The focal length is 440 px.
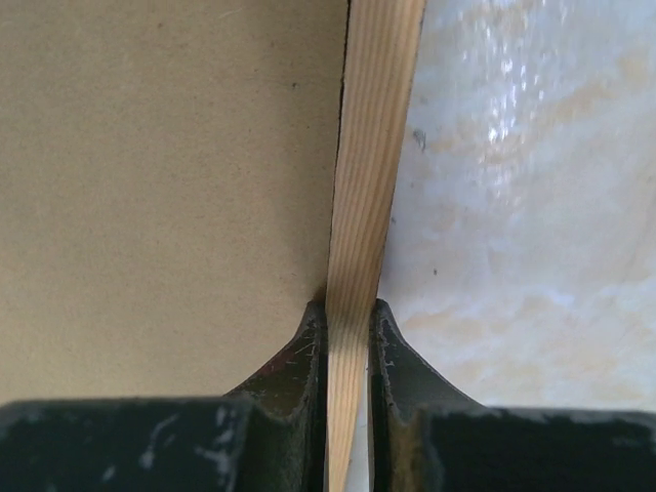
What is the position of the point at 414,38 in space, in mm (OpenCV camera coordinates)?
(21, -51, 107)

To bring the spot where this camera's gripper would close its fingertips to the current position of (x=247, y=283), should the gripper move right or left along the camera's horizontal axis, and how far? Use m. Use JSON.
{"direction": "left", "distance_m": 0.036}

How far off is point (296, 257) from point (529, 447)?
0.401ft

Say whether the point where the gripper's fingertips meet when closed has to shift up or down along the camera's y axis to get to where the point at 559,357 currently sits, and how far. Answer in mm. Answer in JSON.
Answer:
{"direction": "down", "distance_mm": 22}

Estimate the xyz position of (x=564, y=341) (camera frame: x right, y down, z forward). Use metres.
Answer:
(0.090, 0.036, 0.161)

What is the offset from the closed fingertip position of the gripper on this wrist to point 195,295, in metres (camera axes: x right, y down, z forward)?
(-0.056, -0.004, 0.014)

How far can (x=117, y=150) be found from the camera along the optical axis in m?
0.134

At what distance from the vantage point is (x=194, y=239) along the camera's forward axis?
0.494ft

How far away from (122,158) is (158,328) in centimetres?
6.8

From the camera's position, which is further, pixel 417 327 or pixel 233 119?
pixel 417 327

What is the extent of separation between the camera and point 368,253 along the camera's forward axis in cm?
13.9

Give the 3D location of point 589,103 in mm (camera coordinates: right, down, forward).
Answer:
(71, -39, 115)

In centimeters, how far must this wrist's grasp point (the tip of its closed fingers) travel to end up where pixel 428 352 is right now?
4.2

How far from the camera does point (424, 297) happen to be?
15.6cm

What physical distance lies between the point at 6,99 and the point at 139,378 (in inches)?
4.37

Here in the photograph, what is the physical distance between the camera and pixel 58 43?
0.118 m

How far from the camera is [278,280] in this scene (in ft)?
0.509

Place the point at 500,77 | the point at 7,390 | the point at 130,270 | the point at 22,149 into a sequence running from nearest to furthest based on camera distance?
the point at 500,77 < the point at 22,149 < the point at 130,270 < the point at 7,390

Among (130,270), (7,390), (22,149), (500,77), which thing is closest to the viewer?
(500,77)

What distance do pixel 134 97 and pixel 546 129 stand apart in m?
0.114

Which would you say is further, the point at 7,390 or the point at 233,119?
the point at 7,390

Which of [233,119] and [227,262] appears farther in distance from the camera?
[227,262]

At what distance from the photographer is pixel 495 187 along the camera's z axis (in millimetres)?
131

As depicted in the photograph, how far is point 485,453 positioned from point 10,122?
0.150m

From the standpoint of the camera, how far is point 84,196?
0.143 metres

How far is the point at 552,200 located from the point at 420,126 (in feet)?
0.156

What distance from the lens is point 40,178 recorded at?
140 mm
